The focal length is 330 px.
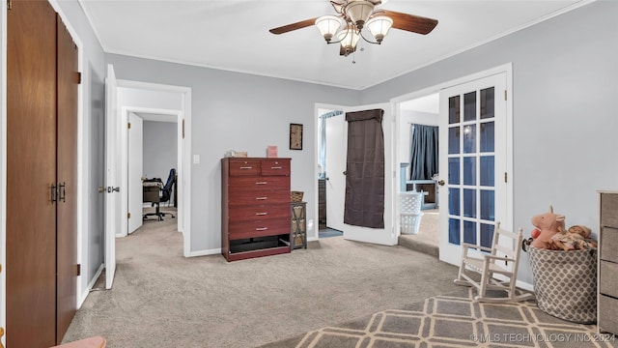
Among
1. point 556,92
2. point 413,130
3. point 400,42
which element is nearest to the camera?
point 556,92

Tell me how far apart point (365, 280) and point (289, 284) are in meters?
0.71

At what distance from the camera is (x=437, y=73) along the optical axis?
383 centimetres

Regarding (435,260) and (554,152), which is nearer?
(554,152)

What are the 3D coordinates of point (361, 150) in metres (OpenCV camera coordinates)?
(0.75, -0.34, 4.77)

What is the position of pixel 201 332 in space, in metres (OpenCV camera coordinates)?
(-0.69, 1.01, 2.14)

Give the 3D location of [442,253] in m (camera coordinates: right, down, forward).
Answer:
(1.51, 0.90, 3.76)

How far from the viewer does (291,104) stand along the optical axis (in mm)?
4602

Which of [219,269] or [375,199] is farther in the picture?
[375,199]

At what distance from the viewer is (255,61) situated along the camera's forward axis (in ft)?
12.8

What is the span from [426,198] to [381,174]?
13.3 feet

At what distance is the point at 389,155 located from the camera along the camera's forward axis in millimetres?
4527

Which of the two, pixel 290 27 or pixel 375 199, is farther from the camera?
pixel 375 199

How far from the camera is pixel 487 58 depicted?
3262mm

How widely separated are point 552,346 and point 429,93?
2.82 meters

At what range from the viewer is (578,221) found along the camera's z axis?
2.56 m

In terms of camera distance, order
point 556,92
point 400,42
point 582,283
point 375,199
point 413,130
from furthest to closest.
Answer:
point 413,130, point 375,199, point 400,42, point 556,92, point 582,283

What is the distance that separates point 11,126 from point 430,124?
26.7ft

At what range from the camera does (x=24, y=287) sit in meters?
1.49

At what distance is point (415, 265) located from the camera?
3602 mm

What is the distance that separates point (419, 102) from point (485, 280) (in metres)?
4.87

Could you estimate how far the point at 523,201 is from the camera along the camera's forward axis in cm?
296

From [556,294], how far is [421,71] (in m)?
2.74
